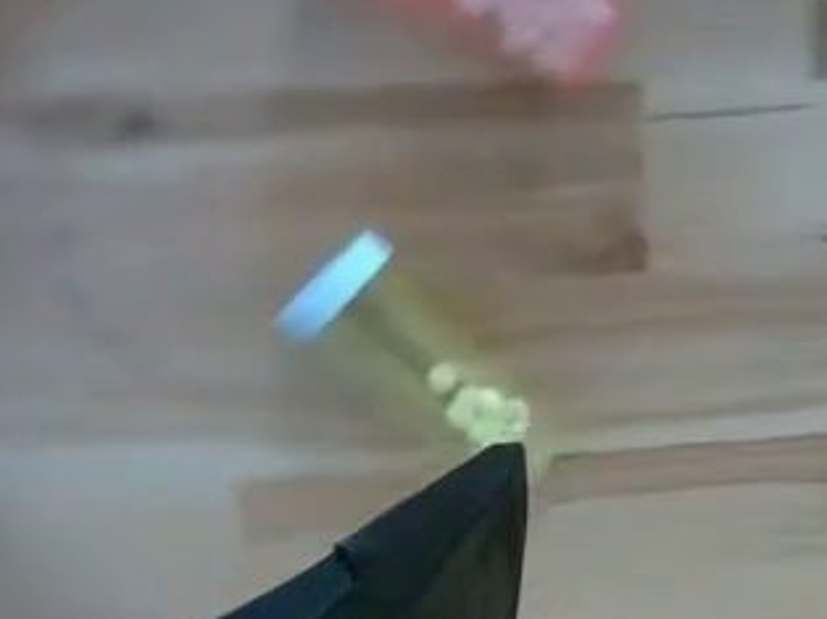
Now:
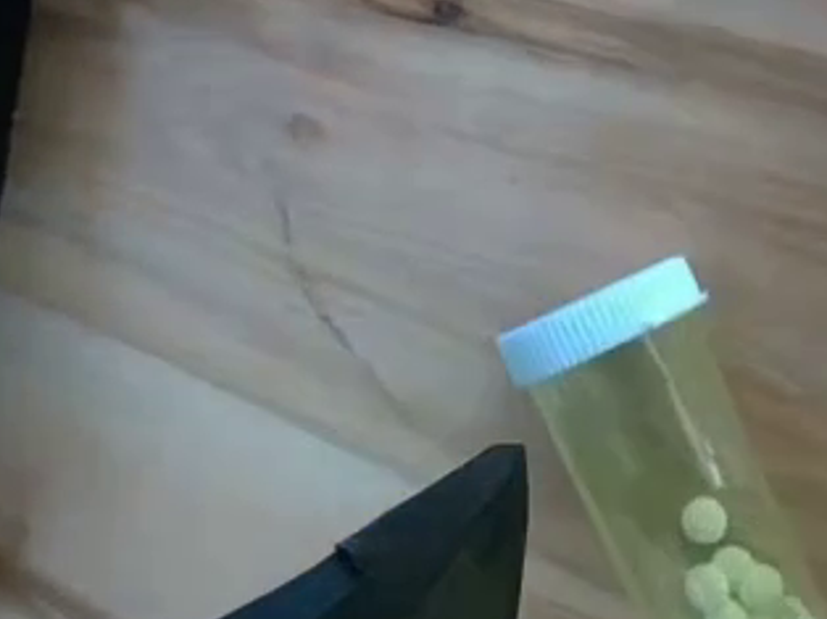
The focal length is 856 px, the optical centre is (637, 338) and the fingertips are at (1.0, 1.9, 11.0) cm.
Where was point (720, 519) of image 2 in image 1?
[450, 373]
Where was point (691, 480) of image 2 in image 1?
[424, 359]
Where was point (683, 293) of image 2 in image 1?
[379, 252]
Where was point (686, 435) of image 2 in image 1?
[409, 335]
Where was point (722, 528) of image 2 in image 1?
[453, 377]
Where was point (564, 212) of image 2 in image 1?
[278, 228]
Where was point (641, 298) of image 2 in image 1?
[356, 264]
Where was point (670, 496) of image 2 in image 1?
[418, 374]
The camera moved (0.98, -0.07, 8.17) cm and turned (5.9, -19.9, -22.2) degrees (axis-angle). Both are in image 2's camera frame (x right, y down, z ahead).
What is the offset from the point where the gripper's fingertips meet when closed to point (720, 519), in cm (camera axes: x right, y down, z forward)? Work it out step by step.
Match in image 1: (450, 373)
Lens distortion: small
With the camera's turn undone = (450, 373) rotated by (-5.9, 19.9, 22.2) degrees = (727, 444)
Shift in y = 444 − 519 = -75 px
Pixels from centre = 444 − 338 = 106 px
Depth = (focal length × move down − pixels from centre × move ahead) / shift = (856 × (-0.07) − 106 × 8.17) / (-75) = (-59.92 − 866.02) / (-75) = -925.94 / (-75) = 12.3 cm
Right of the camera = (x − centre x) × depth / focal length = (720 − 637) × 12.3 / 856 = 1.2 cm
Down from the camera = (y − centre y) × depth / focal length = (519 − 338) × 12.3 / 856 = 2.6 cm
Offset = (right, down, depth) − fingertips = (1.2, 2.6, 12.3) − (1.0, 1.9, 11.0) = (0.2, 0.7, 1.3) cm
Between the fingers? maybe
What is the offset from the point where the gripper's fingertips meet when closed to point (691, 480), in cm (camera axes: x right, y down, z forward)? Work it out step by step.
Match in image 1: (424, 359)
Lens distortion: small
With the camera's turn undone = (424, 359) rotated by (-5.9, 19.9, 22.2) degrees = (709, 421)
Shift in y = 421 − 480 = -59 px
Pixels from centre = 421 − 338 = 83 px
Depth = (focal length × move down − pixels from centre × move ahead) / shift = (856 × (-0.07) − 83 × 8.17) / (-59) = (-59.92 − 678.11) / (-59) = -738.03 / (-59) = 12.5 cm
Right of the camera = (x − centre x) × depth / focal length = (691 − 637) × 12.5 / 856 = 0.8 cm
Down from the camera = (y − centre y) × depth / focal length = (480 − 338) × 12.5 / 856 = 2.1 cm
Offset = (right, down, depth) − fingertips = (0.8, 2.1, 12.5) − (1.0, 1.9, 11.0) = (-0.2, 0.2, 1.5) cm
Between the fingers? maybe
